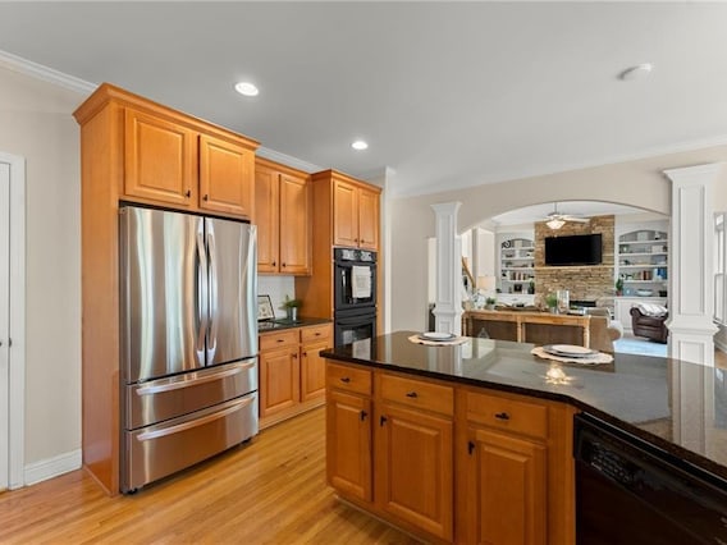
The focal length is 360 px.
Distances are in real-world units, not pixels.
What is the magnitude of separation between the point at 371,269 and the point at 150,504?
9.88ft

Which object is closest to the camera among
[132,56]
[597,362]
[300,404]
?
[597,362]

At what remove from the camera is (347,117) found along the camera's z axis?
3.06 metres

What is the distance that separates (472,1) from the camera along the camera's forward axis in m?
1.72

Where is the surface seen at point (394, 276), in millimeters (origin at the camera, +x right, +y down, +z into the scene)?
(448, 61, 5075)

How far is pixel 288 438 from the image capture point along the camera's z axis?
10.3 feet

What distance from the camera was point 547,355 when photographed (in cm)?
197

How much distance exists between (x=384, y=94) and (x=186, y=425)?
2.71 metres

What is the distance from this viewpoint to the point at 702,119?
2.87 m

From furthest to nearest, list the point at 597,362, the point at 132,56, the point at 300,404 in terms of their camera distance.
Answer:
the point at 300,404 > the point at 132,56 > the point at 597,362

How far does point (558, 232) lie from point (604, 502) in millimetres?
9537

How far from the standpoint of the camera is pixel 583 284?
9.10 m

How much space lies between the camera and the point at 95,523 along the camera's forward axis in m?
2.06

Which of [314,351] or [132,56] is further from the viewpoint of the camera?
[314,351]

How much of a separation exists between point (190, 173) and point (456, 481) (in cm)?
257

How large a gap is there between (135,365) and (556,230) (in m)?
9.86

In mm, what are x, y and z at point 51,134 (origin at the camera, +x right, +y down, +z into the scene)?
(-2108, -934, 2558)

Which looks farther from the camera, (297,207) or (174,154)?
(297,207)

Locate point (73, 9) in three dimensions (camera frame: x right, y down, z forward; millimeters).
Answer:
(-1469, -1338, 1912)

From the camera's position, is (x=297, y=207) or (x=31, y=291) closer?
(x=31, y=291)

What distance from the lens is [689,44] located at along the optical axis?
196 cm

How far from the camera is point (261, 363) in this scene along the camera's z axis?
3.23 metres

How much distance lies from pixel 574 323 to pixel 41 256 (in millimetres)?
6033
